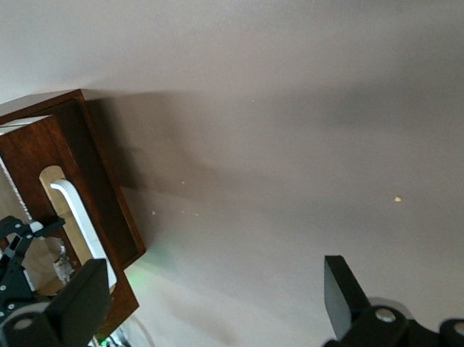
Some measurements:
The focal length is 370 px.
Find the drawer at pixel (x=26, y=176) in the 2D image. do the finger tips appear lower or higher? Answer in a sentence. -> In the 2D image, the finger tips appear lower than the drawer at pixel (x=26, y=176).
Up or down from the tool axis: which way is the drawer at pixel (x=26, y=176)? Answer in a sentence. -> It's down.
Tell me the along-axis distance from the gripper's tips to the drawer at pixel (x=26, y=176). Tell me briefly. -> 32.4 cm.
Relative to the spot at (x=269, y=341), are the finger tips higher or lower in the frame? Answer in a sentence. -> The finger tips are higher in the frame.
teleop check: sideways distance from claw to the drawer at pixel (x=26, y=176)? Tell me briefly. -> 27.2 cm to the left, more or less.
